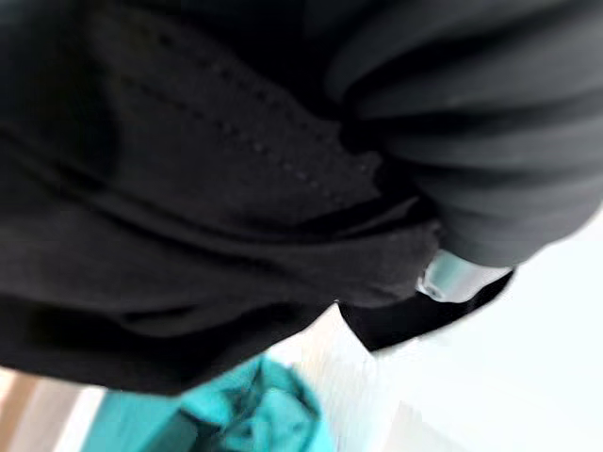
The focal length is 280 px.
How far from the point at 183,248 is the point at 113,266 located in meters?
0.017

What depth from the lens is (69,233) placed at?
2.64 inches

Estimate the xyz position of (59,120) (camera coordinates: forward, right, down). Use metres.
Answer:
(0.062, -0.054, -0.025)

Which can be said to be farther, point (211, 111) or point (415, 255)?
point (415, 255)

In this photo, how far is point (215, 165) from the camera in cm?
6.8

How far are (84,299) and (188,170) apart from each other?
0.147 feet

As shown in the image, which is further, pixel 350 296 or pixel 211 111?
pixel 350 296

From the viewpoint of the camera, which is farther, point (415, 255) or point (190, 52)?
point (415, 255)

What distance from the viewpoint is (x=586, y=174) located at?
6.4 cm

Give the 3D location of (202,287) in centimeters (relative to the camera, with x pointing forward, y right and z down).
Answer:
(7.8, -3.0, 1.5)

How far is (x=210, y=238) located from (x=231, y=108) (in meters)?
0.032

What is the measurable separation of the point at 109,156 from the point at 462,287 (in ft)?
0.389

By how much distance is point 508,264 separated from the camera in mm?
95

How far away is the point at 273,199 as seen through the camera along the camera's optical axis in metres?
0.073

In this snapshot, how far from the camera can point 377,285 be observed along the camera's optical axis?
0.089 m

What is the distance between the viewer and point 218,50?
2.37 inches

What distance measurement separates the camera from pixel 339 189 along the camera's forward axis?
0.246 feet

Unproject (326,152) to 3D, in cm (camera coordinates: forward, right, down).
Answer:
(7.1, 0.4, -2.1)

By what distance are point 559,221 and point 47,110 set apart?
0.127 meters

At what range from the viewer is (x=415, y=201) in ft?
0.274

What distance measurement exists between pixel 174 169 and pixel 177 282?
0.030 metres
